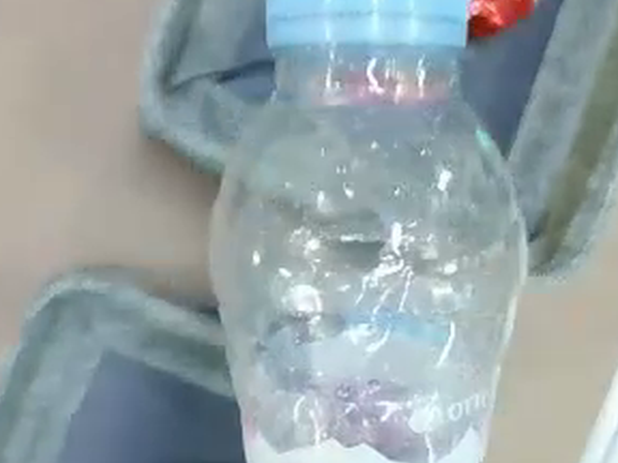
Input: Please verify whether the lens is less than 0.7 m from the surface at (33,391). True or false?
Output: True.
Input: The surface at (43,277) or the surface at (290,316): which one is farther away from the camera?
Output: The surface at (43,277).
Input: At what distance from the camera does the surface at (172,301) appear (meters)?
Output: Around 0.402 m.
